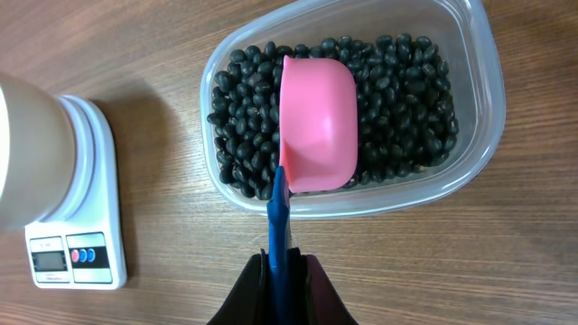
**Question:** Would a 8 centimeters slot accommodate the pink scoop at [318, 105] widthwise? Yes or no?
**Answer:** yes

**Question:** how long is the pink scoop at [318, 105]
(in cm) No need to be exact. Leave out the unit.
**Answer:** 6

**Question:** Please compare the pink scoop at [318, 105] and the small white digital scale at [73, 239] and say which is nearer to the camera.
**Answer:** pink scoop

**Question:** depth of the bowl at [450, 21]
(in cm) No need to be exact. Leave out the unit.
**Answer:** 14

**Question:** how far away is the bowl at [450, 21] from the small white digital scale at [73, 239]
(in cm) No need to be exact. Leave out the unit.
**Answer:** 39

